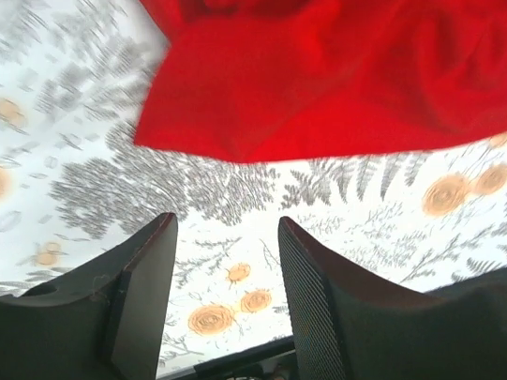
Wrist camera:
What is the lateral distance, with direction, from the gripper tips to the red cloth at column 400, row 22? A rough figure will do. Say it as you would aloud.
right ten centimetres
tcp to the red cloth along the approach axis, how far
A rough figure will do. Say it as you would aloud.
eleven centimetres
